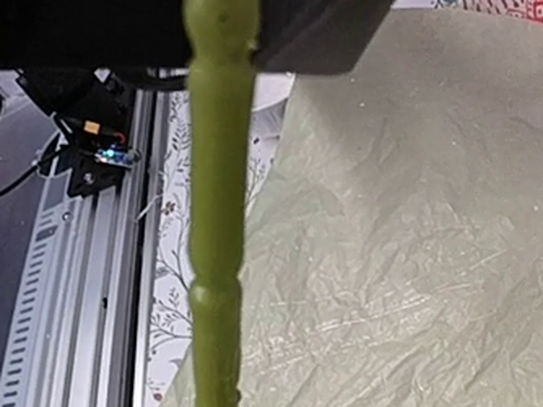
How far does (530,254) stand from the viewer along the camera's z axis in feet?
0.982

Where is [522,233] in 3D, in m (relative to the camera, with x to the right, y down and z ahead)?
(0.148, 0.019, 0.304)

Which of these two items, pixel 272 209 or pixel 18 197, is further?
pixel 18 197

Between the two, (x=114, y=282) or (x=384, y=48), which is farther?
(x=114, y=282)

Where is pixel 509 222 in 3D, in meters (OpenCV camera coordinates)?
(0.141, 0.012, 0.309)

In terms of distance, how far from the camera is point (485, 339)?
29.2cm

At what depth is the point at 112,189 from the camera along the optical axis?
54.8cm

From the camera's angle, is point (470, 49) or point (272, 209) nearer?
point (470, 49)

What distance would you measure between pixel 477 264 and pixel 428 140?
0.276 ft

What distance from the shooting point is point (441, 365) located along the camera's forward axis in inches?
11.69

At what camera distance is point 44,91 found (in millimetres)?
519

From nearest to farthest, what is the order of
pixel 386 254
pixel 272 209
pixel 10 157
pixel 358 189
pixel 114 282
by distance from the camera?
pixel 386 254 < pixel 358 189 < pixel 272 209 < pixel 114 282 < pixel 10 157

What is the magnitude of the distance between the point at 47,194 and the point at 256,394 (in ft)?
1.236

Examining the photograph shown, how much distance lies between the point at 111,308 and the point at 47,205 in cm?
19.3

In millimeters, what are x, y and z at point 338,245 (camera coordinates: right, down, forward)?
(44, 27, 359)

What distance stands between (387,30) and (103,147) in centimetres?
33.3

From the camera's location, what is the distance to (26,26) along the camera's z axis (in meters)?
0.089

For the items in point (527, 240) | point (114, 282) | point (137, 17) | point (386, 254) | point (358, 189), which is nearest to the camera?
point (137, 17)

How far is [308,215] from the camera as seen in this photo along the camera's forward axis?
1.242ft

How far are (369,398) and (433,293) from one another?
70 millimetres

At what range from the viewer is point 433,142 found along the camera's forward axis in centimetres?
33.9

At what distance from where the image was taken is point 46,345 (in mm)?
447

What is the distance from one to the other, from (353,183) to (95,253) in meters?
0.261
